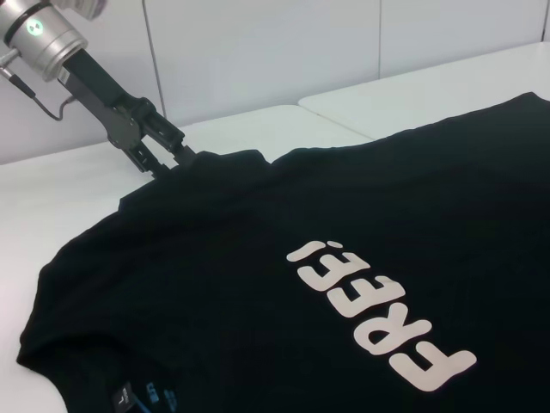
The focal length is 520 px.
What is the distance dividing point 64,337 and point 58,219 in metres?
0.201

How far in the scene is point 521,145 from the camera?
2.017 feet

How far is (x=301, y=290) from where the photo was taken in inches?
15.71

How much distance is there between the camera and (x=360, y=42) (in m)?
0.878

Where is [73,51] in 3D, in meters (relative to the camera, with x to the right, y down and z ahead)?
(-0.208, -0.159, 0.530)

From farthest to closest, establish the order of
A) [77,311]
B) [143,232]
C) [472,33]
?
[472,33]
[143,232]
[77,311]

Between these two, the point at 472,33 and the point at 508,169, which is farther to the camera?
the point at 472,33

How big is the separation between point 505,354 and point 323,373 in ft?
0.373

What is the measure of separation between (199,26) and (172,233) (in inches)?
14.96

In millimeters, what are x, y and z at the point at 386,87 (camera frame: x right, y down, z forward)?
(178, -203, 874)

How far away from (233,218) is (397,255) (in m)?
0.160

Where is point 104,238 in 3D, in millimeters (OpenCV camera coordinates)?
(-159, 27, 473)

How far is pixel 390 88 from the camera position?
0.867 metres

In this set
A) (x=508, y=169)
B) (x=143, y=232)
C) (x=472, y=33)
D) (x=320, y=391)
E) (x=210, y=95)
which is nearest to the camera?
(x=320, y=391)

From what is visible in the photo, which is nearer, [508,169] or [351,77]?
[508,169]

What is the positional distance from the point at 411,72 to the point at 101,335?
75.9cm

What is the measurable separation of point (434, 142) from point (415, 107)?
0.474 ft

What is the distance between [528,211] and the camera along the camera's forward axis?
18.97 inches

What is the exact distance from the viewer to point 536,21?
1.036 meters

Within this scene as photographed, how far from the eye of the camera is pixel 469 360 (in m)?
0.324

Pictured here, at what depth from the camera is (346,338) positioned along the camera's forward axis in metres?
0.349

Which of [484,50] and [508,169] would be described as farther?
[484,50]

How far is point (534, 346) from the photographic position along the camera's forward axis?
33.1 cm
